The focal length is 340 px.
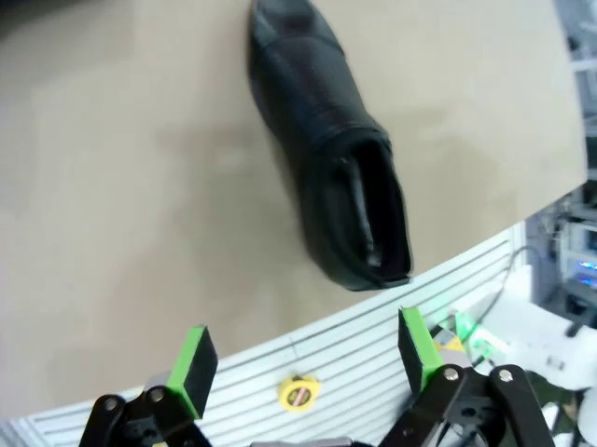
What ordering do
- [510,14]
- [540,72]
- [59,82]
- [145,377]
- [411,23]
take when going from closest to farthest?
[59,82] → [145,377] → [411,23] → [510,14] → [540,72]

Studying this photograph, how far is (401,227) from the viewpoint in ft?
0.787

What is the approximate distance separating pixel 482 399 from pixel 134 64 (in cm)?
30.7

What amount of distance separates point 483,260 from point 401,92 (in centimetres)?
41.2

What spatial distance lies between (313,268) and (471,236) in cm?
20.9

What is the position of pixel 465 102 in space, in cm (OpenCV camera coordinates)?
(19.3, -14.8, 34.8)

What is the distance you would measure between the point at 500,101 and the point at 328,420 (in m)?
0.571

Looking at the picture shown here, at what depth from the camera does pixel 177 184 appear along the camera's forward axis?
0.265 m

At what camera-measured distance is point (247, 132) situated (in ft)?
0.907

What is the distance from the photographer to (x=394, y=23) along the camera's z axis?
30.4 cm

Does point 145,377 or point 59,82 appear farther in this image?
point 145,377

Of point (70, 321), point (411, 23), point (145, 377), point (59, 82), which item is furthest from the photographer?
point (411, 23)

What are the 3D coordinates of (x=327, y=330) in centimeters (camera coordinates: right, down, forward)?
(4.2, 15.2, 49.6)

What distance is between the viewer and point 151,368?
0.926 ft

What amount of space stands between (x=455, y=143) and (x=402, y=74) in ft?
0.334

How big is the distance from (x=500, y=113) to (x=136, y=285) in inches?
18.10

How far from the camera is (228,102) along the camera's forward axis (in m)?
0.266

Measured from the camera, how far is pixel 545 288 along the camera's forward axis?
6.216ft

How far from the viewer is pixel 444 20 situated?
32.4cm

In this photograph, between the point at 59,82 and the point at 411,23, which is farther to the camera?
the point at 411,23

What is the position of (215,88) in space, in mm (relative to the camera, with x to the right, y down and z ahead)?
(-70, -118, 261)

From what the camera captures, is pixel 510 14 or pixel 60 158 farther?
pixel 510 14

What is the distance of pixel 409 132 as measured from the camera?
328mm
